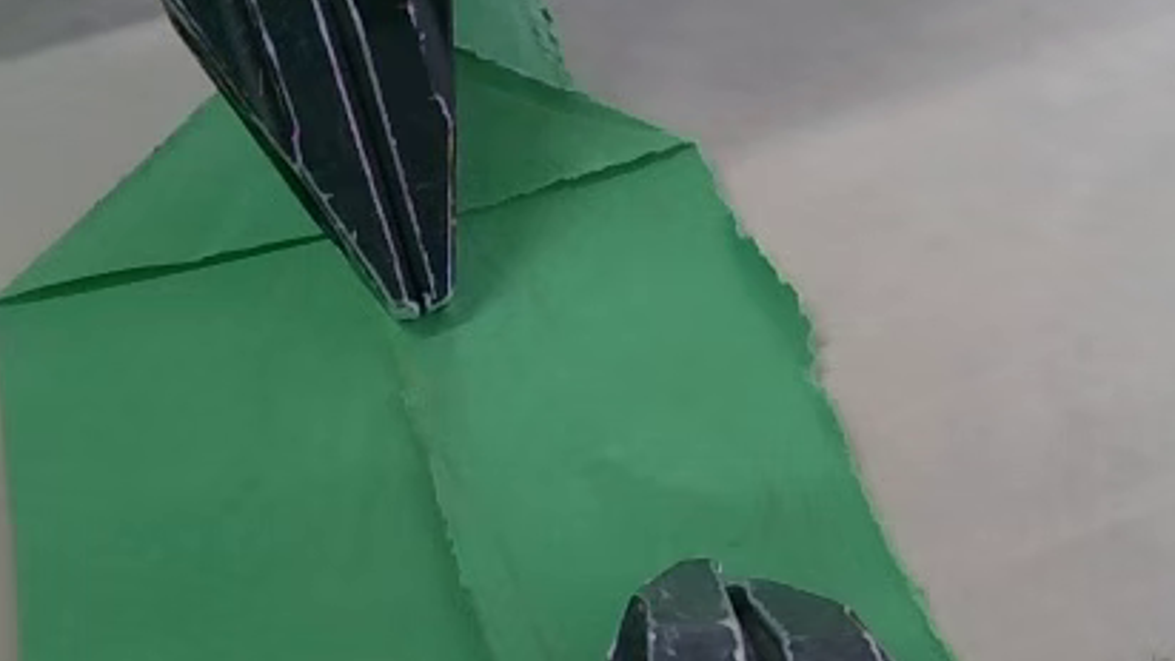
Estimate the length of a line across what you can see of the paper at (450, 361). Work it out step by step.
True span ≈ 8.5 cm
Edge pixels: (12, 512), (759, 256)
Apparent span = √((759 - 12)² + (512 - 256)²) = 790 px
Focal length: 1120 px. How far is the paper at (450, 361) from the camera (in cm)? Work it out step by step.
Distance from the camera = focal length × true span / apparent span = 1120 × 8.5 / 790 = 12.1 cm
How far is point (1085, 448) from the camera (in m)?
0.113
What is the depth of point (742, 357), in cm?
12.2
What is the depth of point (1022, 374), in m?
0.117
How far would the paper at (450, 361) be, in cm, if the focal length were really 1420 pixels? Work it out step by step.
Distance from the camera = focal length × true span / apparent span = 1420 × 8.5 / 790 = 15.3 cm
